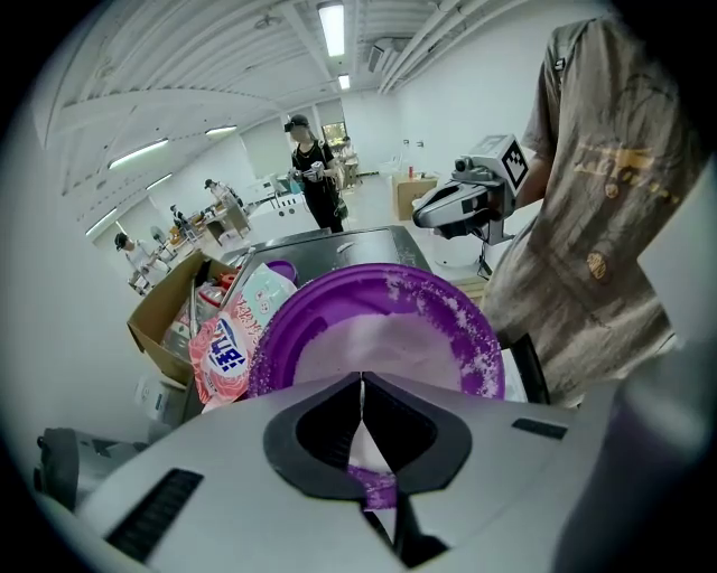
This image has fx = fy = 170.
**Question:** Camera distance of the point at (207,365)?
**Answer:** ~23.1 cm

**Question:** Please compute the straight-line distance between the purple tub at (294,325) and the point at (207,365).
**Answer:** ~26.0 cm

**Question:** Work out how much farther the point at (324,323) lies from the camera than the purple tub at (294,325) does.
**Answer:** ~2.1 cm

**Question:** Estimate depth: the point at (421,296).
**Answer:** ~14.0 cm

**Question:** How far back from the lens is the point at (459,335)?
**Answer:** ~11.9 cm

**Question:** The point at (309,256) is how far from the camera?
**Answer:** ~45.6 cm

